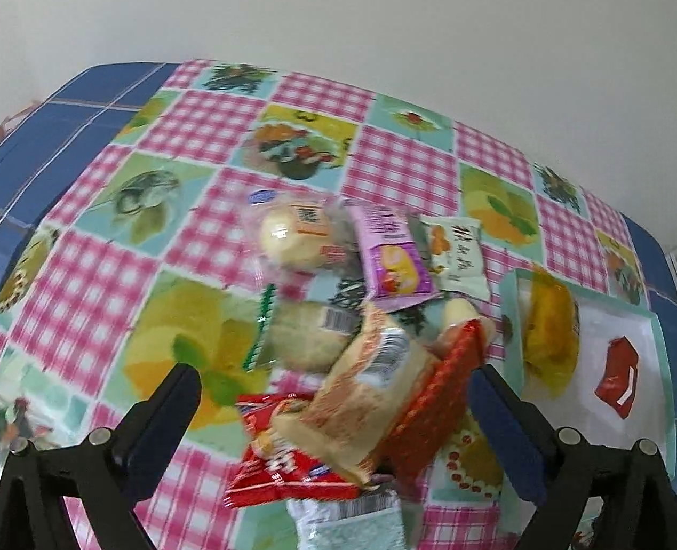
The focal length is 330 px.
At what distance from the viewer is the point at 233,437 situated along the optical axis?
0.192 meters

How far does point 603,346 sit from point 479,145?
12.18 inches

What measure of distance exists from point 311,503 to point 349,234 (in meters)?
0.201

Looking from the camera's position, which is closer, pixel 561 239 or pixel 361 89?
pixel 561 239

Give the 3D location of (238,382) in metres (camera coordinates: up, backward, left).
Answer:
(-0.075, -0.213, 0.070)

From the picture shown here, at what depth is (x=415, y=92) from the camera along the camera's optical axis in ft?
1.337

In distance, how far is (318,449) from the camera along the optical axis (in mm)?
150

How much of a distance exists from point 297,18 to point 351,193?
11.08 inches

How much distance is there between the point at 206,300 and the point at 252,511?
0.160 m

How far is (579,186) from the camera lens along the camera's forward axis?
16.94 inches

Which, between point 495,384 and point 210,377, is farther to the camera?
point 210,377

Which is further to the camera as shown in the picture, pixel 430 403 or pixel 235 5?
pixel 235 5

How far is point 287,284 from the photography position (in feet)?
0.854

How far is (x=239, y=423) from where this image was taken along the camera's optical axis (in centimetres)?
19.8

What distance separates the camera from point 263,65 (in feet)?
1.350

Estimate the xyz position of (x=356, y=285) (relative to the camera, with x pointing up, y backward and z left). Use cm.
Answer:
(-0.9, -27.1, -1.5)

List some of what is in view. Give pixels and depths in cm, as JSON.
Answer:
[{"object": "tan packet", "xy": [365, 404], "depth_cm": 15.9}, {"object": "red-and-white packet", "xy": [275, 463], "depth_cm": 15.6}, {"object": "grey-silver packet", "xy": [349, 535], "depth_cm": 14.9}, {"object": "yellow packet", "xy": [549, 329], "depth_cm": 23.4}, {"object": "red patterned packet", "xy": [435, 399], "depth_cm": 17.9}, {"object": "purple packet", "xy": [392, 260], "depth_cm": 24.6}]

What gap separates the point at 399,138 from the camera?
0.376 meters
